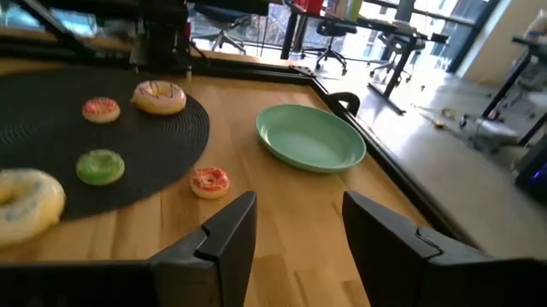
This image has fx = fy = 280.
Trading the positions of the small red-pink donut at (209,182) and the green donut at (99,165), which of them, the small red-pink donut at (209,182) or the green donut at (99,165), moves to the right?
the green donut
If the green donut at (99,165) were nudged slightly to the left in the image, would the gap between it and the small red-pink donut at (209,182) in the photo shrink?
no
